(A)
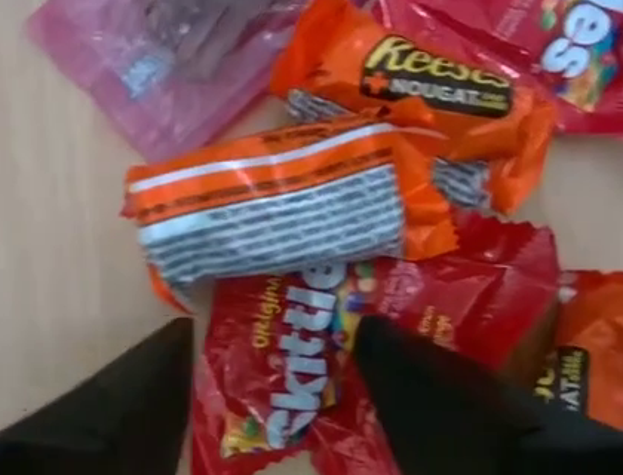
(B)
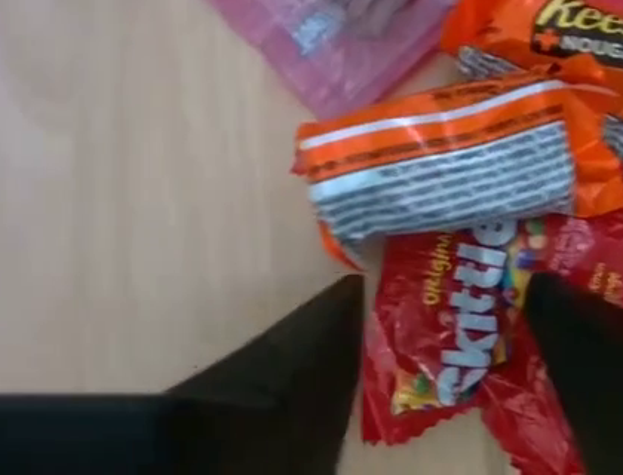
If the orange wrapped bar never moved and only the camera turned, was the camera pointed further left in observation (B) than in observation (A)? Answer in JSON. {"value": "yes"}
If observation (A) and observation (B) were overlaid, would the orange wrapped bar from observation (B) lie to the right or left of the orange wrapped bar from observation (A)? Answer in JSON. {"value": "right"}
